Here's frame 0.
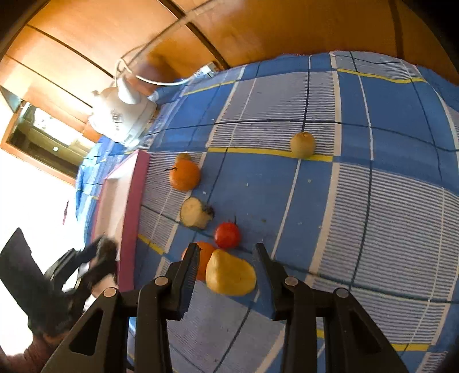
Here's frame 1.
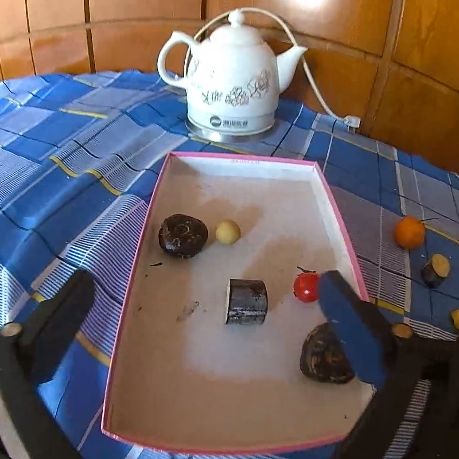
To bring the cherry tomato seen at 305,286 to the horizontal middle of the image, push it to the left.
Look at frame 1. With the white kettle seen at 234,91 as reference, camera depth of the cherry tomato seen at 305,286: closer.
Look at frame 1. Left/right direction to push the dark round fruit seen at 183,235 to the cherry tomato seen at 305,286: right.
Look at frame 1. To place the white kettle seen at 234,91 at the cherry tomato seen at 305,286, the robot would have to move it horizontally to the right in the image.
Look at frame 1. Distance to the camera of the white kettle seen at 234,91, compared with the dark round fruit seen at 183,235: farther.
